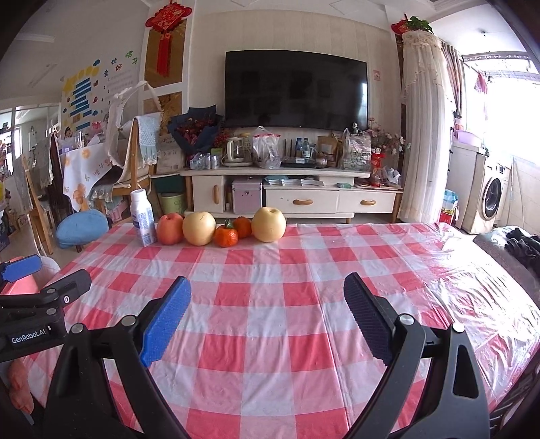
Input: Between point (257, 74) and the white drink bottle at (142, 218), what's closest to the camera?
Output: white drink bottle at (142, 218)
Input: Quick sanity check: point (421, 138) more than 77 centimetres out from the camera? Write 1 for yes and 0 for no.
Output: 1
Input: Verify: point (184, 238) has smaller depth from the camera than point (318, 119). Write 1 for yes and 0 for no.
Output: 1
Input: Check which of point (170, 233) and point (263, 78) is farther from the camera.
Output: point (263, 78)
